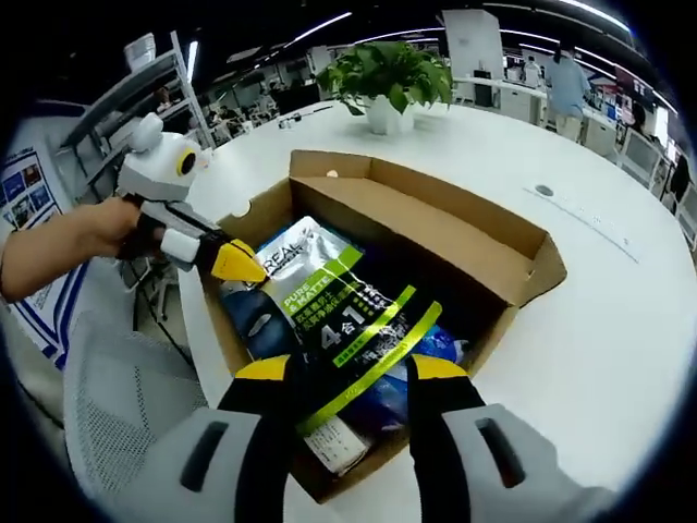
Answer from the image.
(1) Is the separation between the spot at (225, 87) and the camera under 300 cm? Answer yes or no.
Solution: No
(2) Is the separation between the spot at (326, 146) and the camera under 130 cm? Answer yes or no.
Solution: Yes
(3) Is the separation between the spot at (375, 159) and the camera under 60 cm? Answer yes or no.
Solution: Yes
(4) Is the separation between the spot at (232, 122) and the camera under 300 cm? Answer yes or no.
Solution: No
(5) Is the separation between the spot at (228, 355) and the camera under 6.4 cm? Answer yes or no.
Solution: No
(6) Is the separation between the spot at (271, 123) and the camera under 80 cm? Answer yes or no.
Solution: No
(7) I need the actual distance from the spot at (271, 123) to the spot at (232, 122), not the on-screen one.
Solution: 427.1 cm
